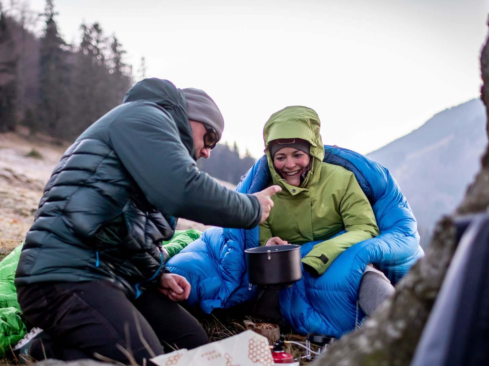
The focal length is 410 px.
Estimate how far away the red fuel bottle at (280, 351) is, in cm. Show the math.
Endpoints: (281, 338), (281, 363)
Real size ≈ 15.1 cm
Apparent size = 363 - 338 = 25 px
Distance = focal length · real size / apparent size = 410 · 15.1 / 25 = 247.6 cm
